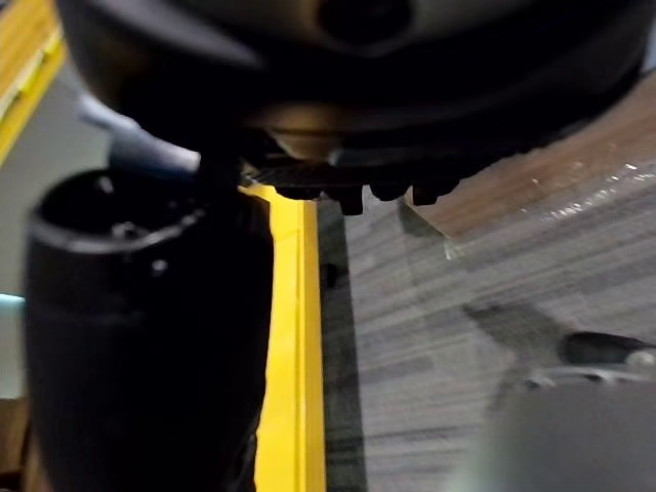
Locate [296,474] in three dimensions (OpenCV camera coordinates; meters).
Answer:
(-0.064, 0.375, 0.521)

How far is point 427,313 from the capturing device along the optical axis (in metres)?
0.678

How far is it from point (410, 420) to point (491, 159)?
0.687 meters

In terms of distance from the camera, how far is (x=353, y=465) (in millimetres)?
681

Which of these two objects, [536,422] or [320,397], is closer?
[536,422]

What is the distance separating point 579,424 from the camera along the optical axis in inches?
6.57

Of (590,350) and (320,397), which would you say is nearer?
(590,350)

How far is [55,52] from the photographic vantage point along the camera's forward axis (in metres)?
0.756

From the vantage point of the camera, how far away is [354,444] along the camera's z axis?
69.3cm

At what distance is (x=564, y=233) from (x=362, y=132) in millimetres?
654

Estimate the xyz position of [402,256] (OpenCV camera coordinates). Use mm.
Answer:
(167, 13, 758)

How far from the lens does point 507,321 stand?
579mm

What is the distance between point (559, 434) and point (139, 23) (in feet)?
0.773

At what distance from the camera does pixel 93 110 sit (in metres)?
0.072

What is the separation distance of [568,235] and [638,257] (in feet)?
0.334

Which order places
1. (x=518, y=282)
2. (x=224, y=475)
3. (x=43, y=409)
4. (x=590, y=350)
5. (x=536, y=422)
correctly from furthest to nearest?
(x=518, y=282) → (x=590, y=350) → (x=536, y=422) → (x=224, y=475) → (x=43, y=409)

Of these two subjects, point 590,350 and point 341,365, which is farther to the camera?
point 341,365

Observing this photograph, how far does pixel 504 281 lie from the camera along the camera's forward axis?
1.971 ft

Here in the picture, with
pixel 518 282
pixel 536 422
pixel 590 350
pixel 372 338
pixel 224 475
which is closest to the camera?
pixel 224 475

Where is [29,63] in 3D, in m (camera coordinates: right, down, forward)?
(-0.720, -0.446, 0.698)

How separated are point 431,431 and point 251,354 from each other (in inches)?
25.55

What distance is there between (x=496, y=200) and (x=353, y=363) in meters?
0.490

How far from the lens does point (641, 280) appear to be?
47.8cm
